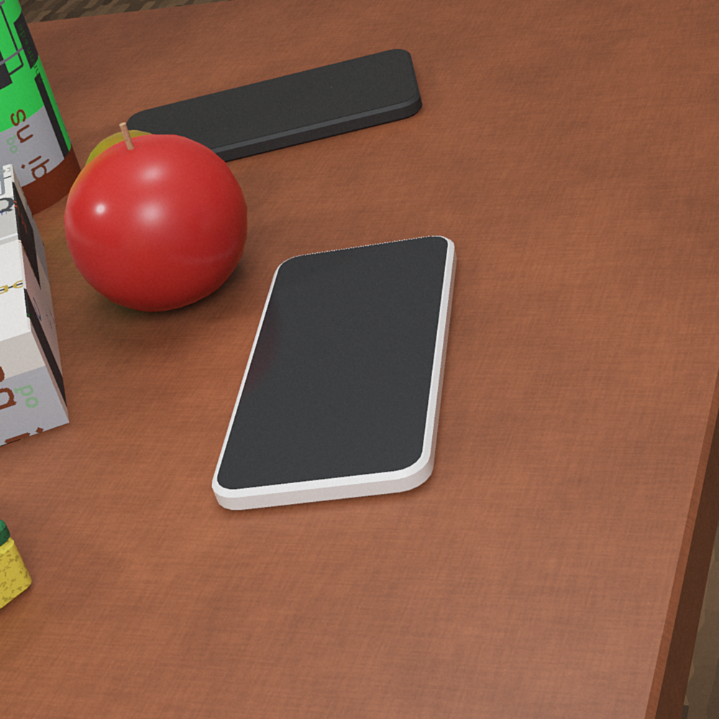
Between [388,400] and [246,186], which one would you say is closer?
[388,400]

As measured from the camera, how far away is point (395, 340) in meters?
0.521

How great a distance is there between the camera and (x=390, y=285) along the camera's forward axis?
1.812 ft

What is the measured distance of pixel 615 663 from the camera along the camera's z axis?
38.6cm

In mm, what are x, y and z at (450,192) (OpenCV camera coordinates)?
(37, -68, 619)

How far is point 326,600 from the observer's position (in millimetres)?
431

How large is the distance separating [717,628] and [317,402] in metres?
0.899

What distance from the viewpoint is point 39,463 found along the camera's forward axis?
0.524m

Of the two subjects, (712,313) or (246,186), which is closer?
(712,313)

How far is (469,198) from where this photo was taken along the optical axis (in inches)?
24.06

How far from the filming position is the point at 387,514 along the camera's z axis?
0.457 metres

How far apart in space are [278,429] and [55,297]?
171 millimetres

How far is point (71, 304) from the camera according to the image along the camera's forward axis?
2.018ft

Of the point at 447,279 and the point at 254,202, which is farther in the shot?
the point at 254,202

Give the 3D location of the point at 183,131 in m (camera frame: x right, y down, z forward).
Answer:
(-0.083, -0.107, 0.714)

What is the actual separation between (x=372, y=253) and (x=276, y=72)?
0.227 meters

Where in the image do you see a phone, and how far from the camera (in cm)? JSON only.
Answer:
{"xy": [342, 377], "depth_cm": 50.9}

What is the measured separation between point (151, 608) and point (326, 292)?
0.515 ft
